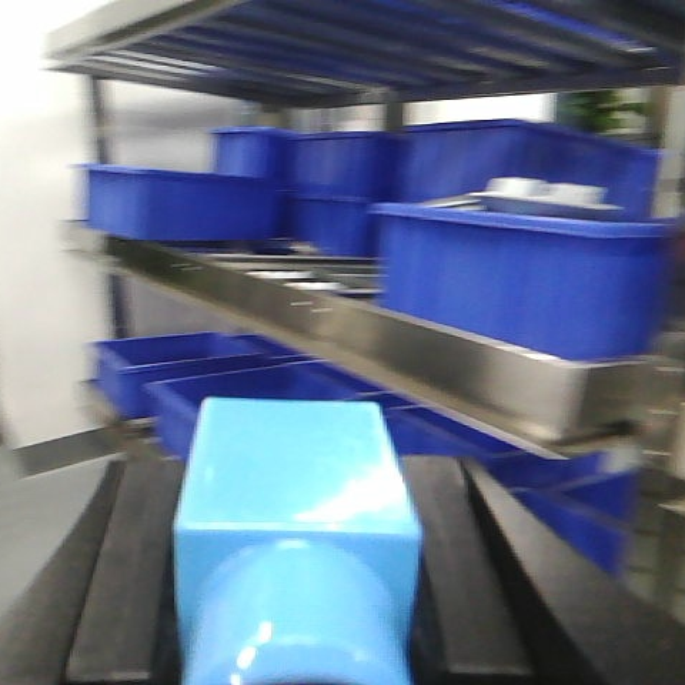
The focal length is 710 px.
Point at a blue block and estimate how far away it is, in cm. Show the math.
Pixel: (297, 534)
Edges: (174, 541), (420, 541)
Span in pixels = 420 - 174 = 246 px
True span: about 3.0 cm
Depth = focal length * true span / span in pixels = 710 * 3.0 / 246 = 8.7 cm
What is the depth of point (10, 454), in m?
2.619
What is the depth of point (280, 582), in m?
0.080
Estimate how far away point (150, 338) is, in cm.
223.5
